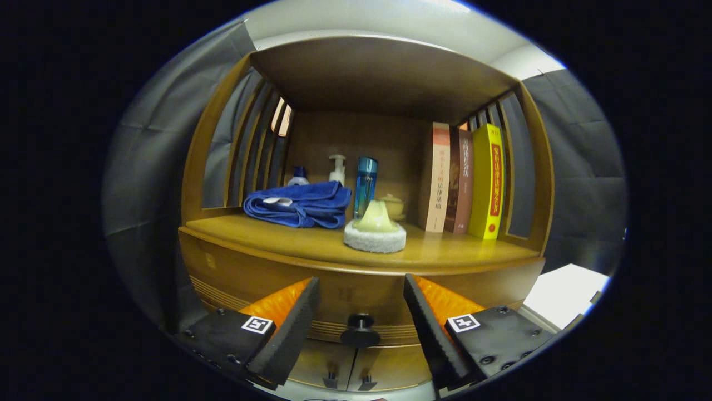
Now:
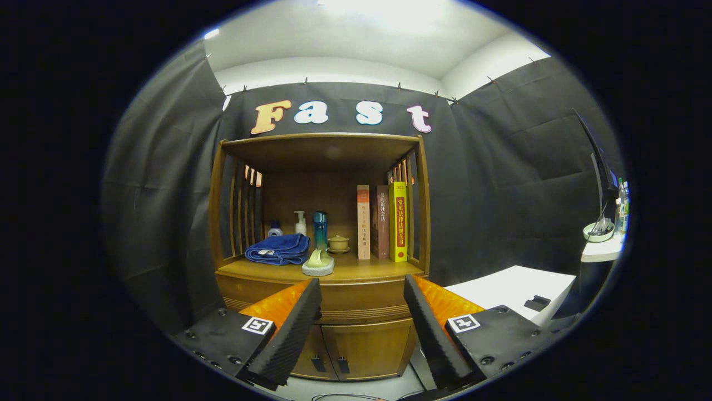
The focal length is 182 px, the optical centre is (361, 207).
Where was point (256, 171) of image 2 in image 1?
[285, 104]
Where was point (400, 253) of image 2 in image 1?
[491, 226]
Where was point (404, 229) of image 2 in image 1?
[500, 189]
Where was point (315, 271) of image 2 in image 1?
[375, 241]
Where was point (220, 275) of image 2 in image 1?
[186, 234]
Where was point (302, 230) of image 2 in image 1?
[340, 181]
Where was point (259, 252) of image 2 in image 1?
[265, 200]
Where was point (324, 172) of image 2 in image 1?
[378, 113]
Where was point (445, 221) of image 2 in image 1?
hidden
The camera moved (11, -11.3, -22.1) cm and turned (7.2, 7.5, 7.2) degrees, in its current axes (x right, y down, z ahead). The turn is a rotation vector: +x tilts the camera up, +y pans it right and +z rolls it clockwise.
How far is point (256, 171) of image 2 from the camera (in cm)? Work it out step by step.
Same point in image 1: (285, 104)
Lens distortion: too large to triangulate
Depth ≈ 67.5 cm
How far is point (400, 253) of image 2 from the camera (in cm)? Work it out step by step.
Same point in image 1: (491, 226)
Lens distortion: too large to triangulate
Depth ≈ 55.4 cm
